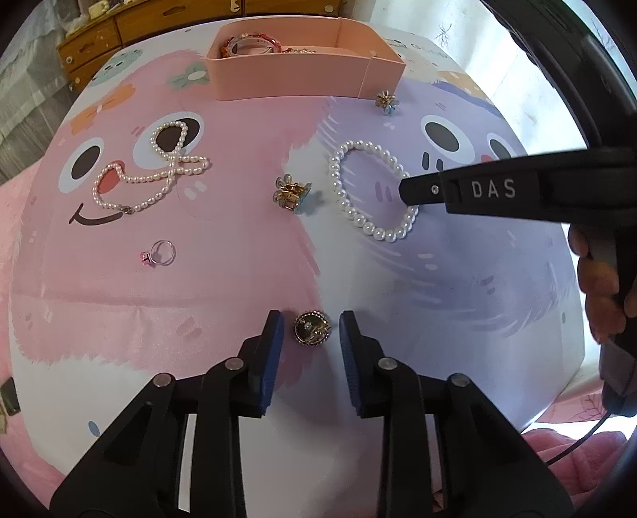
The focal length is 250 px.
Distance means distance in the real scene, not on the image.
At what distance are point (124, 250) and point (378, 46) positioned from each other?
30.3 centimetres

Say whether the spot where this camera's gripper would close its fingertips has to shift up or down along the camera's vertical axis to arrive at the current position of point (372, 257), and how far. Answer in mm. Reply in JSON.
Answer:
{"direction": "up", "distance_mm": 31}

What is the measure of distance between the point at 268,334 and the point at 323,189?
0.337ft

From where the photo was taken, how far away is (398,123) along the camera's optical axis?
0.197 meters

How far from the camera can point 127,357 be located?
0.109m

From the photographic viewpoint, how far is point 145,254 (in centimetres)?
12.8

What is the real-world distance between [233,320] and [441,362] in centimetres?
13.1

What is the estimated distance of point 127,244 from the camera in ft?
0.432

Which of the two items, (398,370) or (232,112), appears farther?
(232,112)

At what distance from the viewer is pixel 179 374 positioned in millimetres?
111

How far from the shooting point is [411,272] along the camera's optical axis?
14.8 centimetres

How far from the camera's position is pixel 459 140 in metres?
0.204

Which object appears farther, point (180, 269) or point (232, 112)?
point (232, 112)

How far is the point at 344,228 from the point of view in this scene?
0.499 feet

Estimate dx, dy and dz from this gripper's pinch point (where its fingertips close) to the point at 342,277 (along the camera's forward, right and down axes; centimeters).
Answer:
(1.1, 1.8, -1.9)

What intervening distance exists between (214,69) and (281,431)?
261 mm

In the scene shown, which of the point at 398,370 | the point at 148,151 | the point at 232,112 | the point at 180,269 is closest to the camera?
the point at 398,370

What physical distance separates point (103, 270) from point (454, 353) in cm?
24.5

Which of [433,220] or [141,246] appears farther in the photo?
[433,220]

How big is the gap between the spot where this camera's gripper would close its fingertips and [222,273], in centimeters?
5.6

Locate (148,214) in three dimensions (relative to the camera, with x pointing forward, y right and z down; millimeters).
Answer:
(140, -113, -24)

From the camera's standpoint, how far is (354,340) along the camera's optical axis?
0.299 feet

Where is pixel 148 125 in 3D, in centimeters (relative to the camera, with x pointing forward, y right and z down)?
(16.8, -15.3, -11.6)

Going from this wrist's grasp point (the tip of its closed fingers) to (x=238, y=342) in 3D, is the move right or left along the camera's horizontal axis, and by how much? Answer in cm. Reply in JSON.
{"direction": "left", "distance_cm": 4.0}

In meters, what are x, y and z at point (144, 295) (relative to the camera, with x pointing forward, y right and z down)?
(0.123, -0.103, 0.028)

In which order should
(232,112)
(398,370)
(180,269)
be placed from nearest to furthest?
1. (398,370)
2. (180,269)
3. (232,112)

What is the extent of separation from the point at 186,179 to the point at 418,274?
171 millimetres
